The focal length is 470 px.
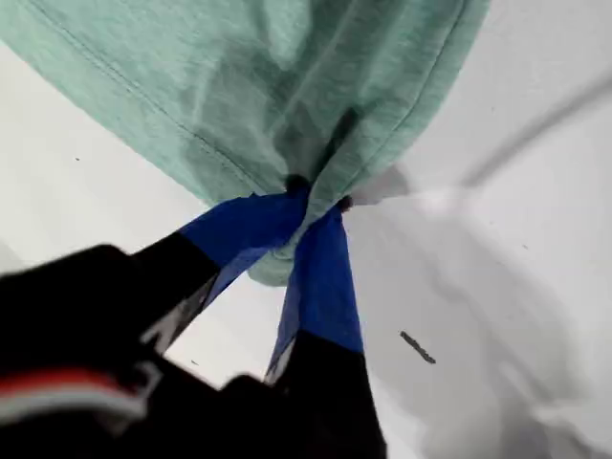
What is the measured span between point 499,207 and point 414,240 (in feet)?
0.091

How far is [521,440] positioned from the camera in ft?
0.580

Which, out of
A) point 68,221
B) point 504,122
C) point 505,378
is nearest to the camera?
point 504,122

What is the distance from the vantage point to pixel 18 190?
0.233 m

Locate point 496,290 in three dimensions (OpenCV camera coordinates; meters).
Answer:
(0.060, 0.019, 0.145)

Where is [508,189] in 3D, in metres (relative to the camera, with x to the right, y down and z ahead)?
(0.055, -0.011, 0.126)

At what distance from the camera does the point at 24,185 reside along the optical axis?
22.9cm

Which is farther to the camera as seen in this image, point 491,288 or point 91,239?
point 91,239

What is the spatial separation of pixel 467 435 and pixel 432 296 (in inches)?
2.81

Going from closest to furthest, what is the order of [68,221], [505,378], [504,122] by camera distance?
1. [504,122]
2. [505,378]
3. [68,221]

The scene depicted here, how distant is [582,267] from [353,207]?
6.6cm

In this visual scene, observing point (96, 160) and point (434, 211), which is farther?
point (96, 160)

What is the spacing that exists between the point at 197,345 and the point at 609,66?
20.7 cm

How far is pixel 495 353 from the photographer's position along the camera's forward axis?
6.27 inches

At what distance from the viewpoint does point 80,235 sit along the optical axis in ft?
0.764

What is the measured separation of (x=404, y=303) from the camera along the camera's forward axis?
0.164 metres

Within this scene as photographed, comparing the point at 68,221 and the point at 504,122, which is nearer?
the point at 504,122

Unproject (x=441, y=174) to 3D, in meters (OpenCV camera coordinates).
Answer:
(0.039, -0.015, 0.132)

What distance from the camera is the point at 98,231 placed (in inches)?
8.86

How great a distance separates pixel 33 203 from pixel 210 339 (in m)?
0.111

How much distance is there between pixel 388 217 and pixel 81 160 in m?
0.136

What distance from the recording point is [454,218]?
138 millimetres

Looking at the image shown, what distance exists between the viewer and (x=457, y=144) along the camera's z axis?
4.93 inches
